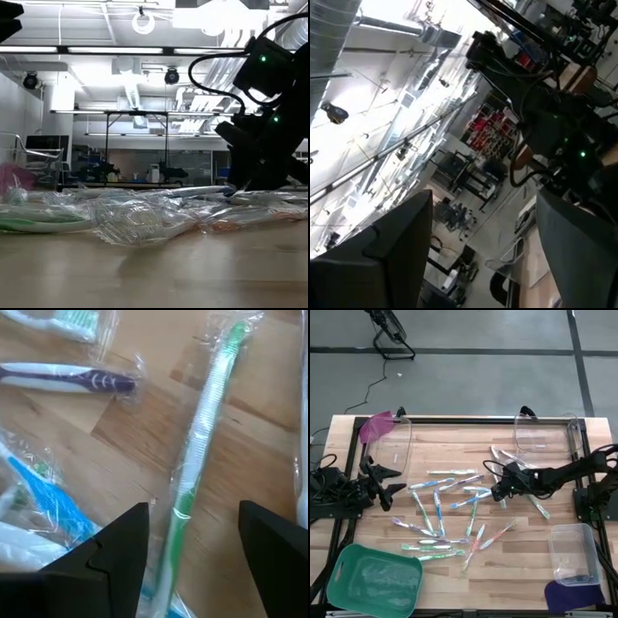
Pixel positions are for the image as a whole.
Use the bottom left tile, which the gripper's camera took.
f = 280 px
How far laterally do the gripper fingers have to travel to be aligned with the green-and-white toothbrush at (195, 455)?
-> 0.1 cm to the left
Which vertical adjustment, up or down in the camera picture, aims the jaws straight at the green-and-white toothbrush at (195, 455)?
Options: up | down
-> up
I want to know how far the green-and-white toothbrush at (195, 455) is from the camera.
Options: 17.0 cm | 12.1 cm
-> 12.1 cm
